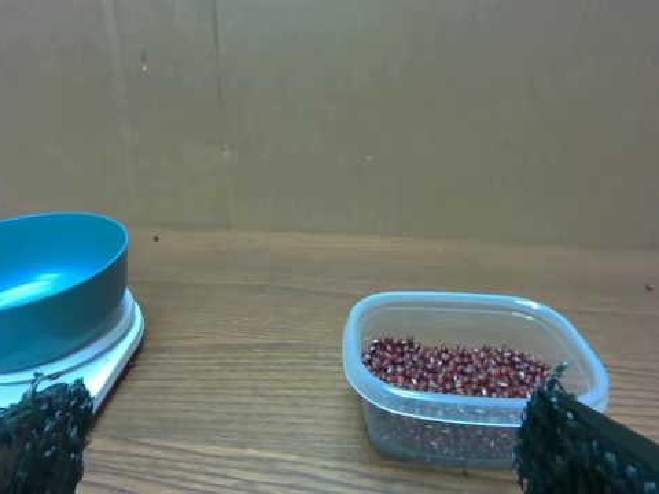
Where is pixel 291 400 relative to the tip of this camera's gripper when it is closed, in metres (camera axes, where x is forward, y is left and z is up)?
(0.249, 0.025, -0.084)

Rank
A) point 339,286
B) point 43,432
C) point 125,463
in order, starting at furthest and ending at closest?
point 339,286 → point 125,463 → point 43,432

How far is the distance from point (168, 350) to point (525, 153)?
47.9 cm

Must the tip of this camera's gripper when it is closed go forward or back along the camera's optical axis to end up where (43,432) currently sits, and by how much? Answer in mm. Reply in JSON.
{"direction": "back", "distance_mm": 18}

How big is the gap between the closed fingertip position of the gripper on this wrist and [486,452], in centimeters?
22.6

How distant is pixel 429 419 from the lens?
0.821ft

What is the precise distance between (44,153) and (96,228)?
0.309 meters

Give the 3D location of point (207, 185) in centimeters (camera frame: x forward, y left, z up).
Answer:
(61.6, 17.0, 8.5)

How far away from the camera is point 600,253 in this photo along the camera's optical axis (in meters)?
0.597

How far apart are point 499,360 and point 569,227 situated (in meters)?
0.353

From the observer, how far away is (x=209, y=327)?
426mm

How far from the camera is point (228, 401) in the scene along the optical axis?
1.117 ft

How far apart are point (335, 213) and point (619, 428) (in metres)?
0.554

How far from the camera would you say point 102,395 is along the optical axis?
321mm

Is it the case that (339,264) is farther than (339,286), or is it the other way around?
(339,264)

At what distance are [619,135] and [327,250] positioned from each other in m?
0.386

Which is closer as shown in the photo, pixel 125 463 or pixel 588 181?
pixel 125 463

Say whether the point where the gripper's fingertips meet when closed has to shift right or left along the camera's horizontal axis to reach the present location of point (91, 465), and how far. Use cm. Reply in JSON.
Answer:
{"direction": "left", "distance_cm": 15.2}

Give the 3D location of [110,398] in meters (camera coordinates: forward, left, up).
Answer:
(0.337, 0.170, -0.118)

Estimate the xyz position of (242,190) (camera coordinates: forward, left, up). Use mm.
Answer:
(615, 121, 79)

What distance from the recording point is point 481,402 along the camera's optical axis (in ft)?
0.813

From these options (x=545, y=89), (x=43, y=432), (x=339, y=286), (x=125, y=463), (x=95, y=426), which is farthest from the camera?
(x=545, y=89)

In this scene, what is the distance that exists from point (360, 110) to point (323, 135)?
56 mm

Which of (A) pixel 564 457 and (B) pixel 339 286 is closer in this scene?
(A) pixel 564 457

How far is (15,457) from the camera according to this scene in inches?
2.75

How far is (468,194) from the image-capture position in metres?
0.599

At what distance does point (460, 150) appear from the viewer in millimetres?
575
